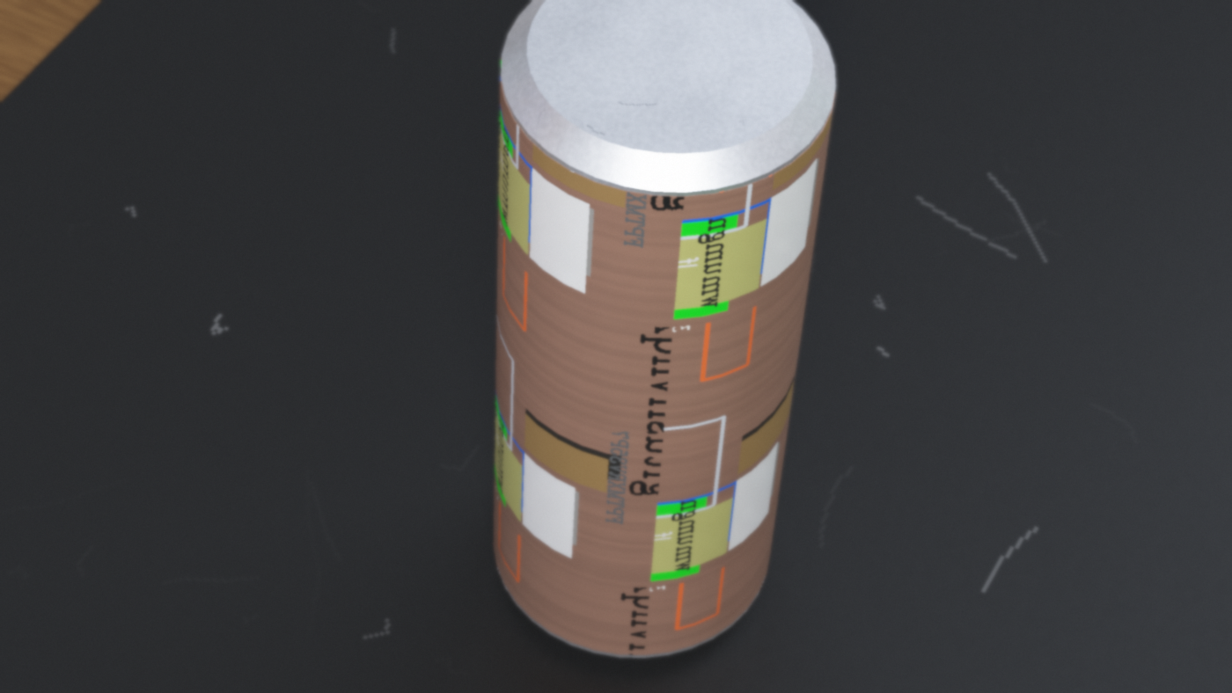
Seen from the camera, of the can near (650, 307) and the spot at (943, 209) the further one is the spot at (943, 209).
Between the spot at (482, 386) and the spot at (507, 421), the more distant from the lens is the spot at (482, 386).
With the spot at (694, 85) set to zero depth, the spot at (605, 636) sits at 8.2 cm.
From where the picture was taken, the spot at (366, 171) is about 60.6 cm away.
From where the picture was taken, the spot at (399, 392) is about 56.6 cm away.
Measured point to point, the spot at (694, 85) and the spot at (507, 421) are 8.5 cm apart.
